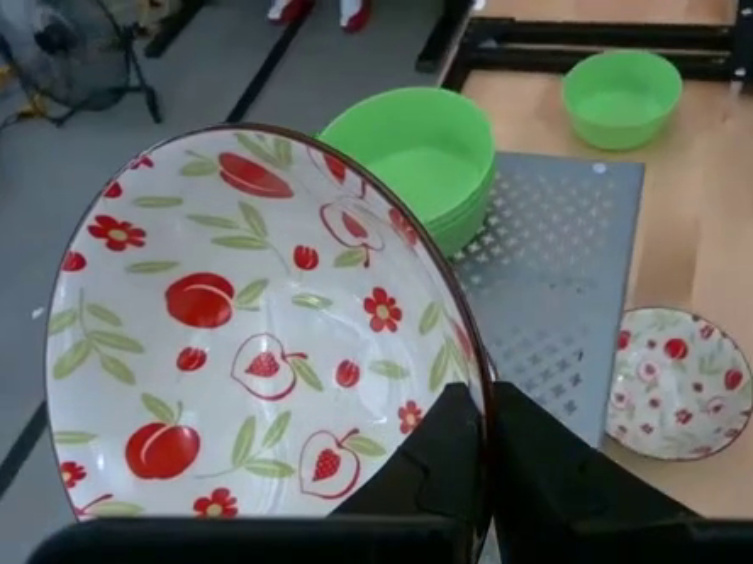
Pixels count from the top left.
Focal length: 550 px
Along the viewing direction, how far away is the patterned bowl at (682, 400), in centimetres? It's about 43.5 centimetres away.
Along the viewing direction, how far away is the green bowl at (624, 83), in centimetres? The green bowl at (624, 83) sits about 61.6 centimetres away.
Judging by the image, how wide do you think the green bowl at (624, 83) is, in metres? Approximately 0.117 metres.
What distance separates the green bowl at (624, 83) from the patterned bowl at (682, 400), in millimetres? The distance is about 375 millimetres.
